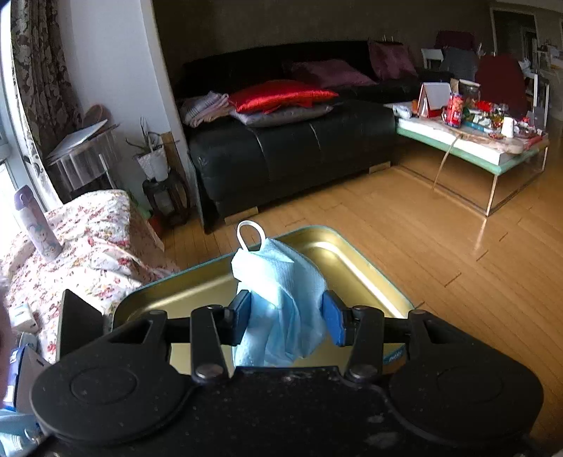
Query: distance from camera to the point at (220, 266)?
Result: 0.314 m
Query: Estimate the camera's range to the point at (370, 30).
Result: 2.161 m
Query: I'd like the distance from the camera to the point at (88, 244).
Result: 0.411 m
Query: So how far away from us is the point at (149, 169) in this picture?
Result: 0.996 m
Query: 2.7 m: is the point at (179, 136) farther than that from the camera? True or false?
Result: false
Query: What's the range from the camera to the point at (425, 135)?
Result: 1.021 m
